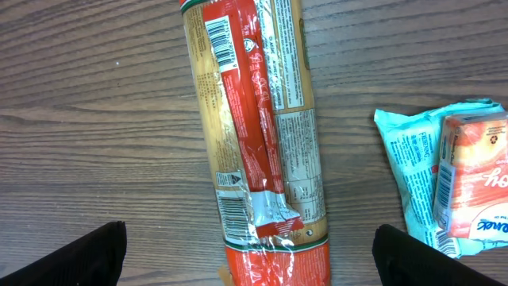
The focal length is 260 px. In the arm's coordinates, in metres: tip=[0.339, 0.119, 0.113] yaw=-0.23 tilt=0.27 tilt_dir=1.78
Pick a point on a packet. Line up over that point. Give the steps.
Packet: pixel (471, 191)
Spot straight below the gripper: (265, 172)
Error right in the image ~ 0.121 m
Error up in the image ~ -0.004 m
Image right, in the arm's axes = (cos(yaw), sin(yaw)) = (cos(-0.23), sin(-0.23)) = (0.974, -0.228)
Image up, in the arm's axes = (-sin(yaw), cos(yaw)) = (0.228, 0.974)
Move = error right * image right + error up * image up = 0.121 * (0.974, -0.228) + (-0.004) * (0.228, 0.974) = (0.117, -0.031) m
Goal = tip + move = (0.339, 0.119) + (0.117, -0.031) = (0.456, 0.088) m
Length of the move = sqrt(0.117**2 + (-0.031)**2) = 0.121 m
Lined up before moving (within 0.02 m)? 0.121 >= 0.02, so no
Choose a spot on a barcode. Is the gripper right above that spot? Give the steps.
Barcode: pixel (217, 26)
Spot straight below the gripper: (265, 172)
Error right in the image ~ -0.032 m
Error up in the image ~ 0.092 m
Image right, in the arm's axes = (cos(yaw), sin(yaw)) = (cos(-0.23), sin(-0.23)) = (0.974, -0.228)
Image up, in the arm's axes = (-sin(yaw), cos(yaw)) = (0.228, 0.974)
Move = error right * image right + error up * image up = -0.032 * (0.974, -0.228) + 0.092 * (0.228, 0.974) = (-0.010, 0.097) m
Goal = tip + move = (0.339, 0.119) + (-0.010, 0.097) = (0.329, 0.216) m
Length of the move = sqrt((-0.010)**2 + 0.097**2) = 0.098 m
Lined up (within 0.02 m)? 0.098 >= 0.02, so no
